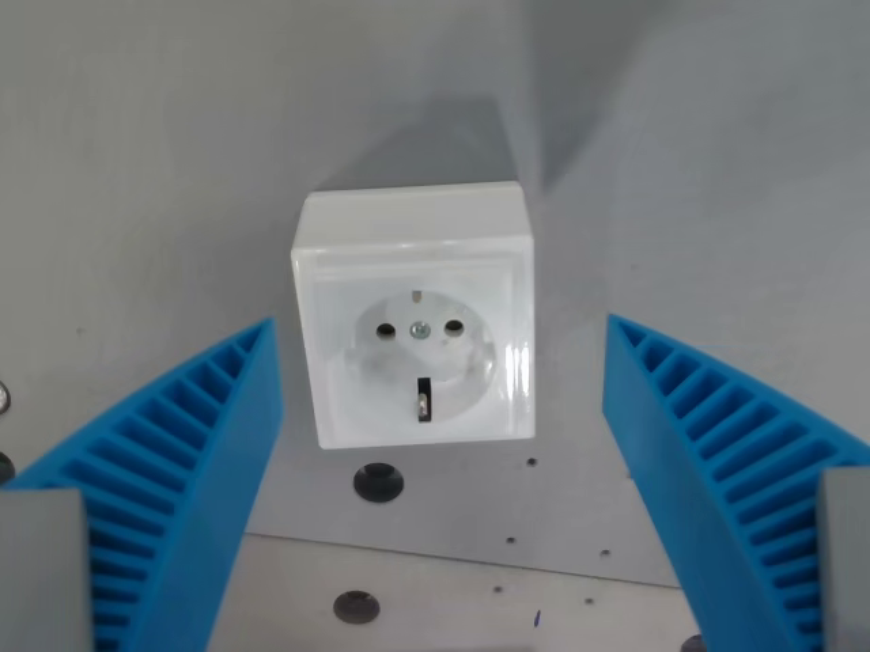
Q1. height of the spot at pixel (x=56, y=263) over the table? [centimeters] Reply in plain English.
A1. It's 0.0 centimeters up.

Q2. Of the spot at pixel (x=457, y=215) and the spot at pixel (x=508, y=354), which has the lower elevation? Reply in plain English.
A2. The spot at pixel (x=457, y=215) is lower.

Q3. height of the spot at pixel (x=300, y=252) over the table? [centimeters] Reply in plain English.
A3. Its height is 4.5 centimeters.

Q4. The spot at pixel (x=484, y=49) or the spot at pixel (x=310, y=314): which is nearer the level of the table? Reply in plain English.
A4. It's the spot at pixel (x=484, y=49).

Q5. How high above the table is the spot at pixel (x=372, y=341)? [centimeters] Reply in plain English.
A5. Its height is 3.2 centimeters.

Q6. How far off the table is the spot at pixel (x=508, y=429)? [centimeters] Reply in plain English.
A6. It's 4.7 centimeters up.

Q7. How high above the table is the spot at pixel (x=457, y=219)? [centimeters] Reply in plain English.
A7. It's 3.0 centimeters up.

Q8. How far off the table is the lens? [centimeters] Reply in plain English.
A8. It's 23.6 centimeters up.

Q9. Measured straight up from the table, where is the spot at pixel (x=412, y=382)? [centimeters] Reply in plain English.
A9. It's 3.4 centimeters up.

